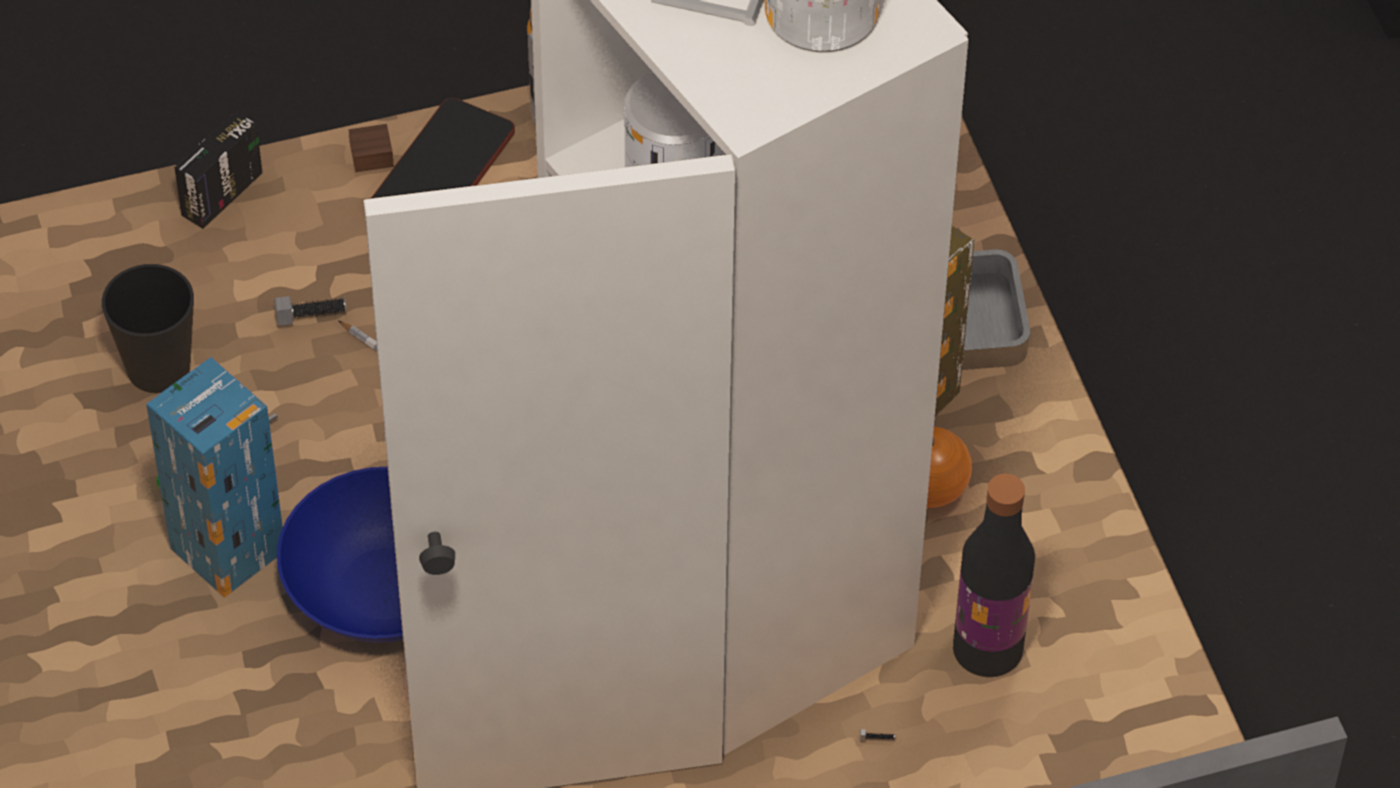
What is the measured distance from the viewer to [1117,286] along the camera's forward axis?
4.82 metres

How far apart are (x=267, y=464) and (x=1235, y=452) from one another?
1.57 metres

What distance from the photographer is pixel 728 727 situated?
3395 mm

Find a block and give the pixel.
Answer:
[371, 148]

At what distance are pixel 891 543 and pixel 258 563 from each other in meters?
0.56

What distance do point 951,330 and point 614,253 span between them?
750 millimetres

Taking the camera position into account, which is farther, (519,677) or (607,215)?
(519,677)

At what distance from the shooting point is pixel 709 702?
3.34m

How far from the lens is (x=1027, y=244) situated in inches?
191.13

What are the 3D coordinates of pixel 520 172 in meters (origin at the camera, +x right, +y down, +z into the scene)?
(-0.165, -0.204, 3.801)

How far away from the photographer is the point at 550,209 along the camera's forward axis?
2807mm

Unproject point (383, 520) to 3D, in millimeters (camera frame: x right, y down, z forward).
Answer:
(-272, 109, 3548)

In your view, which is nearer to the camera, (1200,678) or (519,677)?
(519,677)

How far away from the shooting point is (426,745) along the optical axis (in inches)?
130.70

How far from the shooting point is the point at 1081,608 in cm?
351.6

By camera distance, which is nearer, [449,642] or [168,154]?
[449,642]

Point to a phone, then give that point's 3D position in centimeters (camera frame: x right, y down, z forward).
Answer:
[449, 151], at (-23.1, -22.4, 380.5)

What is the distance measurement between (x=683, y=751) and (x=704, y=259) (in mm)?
644

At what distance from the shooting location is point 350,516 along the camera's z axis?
354.3cm
